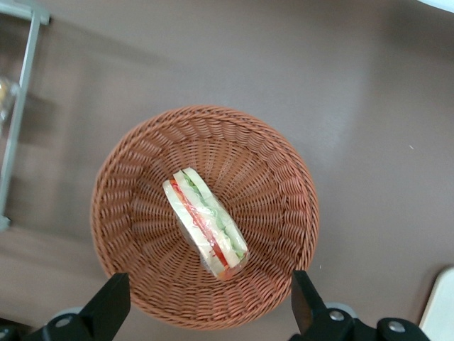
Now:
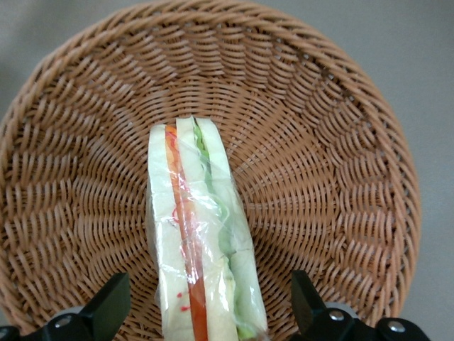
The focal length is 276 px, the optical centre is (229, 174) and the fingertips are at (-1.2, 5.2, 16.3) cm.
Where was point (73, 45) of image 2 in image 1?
[128, 136]
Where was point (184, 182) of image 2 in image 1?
[192, 206]
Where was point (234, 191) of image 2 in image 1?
[216, 200]
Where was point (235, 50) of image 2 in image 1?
[215, 127]
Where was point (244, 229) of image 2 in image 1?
[226, 215]
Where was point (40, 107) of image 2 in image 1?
[116, 168]
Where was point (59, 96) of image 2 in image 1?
[123, 161]
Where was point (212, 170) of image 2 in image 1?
[202, 194]
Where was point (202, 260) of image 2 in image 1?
[213, 235]
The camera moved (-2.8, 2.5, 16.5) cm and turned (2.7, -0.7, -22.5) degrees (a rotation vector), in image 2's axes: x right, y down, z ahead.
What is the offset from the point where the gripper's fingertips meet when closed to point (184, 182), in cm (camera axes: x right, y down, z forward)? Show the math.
Match in image 1: (192, 206)
Lens distortion: small, but the point shifts too little to triangulate reliably
Estimated depth ~ 14.6 cm
Right of the camera = (x - centre x) * depth / focal length = (184 - 229) * 14.6 / 276 = -2.4 cm
Down from the camera = (y - centre y) * depth / focal length = (182 - 174) * 14.6 / 276 = 0.4 cm
From the fingertips = (right, down, depth) - fingertips = (-2.4, 0.4, 14.6) - (-1.2, 5.2, 16.3) = (-1.2, -4.8, -1.7) cm
Between the fingers? no
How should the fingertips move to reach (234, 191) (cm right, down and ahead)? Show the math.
Match in image 1: (216, 200)
Lens distortion: small
Without the rotation = (216, 200) rotated by (-2.7, 0.7, 22.5) degrees = (208, 206)
Parallax in x = 208 - 234 = -26 px
Pixels from centre = 208 - 229 = -21 px
Depth = (focal length * move right - pixels from centre * move ahead) / parallax = (276 * (-2.8) - (-21) * 16.5) / (-26) = (-772.8 - (-346.5)) / (-26) = -426.3 / (-26) = 16.4 cm
Right of the camera = (x - centre x) * depth / focal length = (234 - 229) * 16.4 / 276 = 0.3 cm
Down from the camera = (y - centre y) * depth / focal length = (191 - 174) * 16.4 / 276 = 1.0 cm
From the fingertips = (right, down, depth) - fingertips = (0.3, 1.0, 16.4) - (-1.2, 5.2, 16.3) = (1.5, -4.2, 0.1) cm
Between the fingers? no
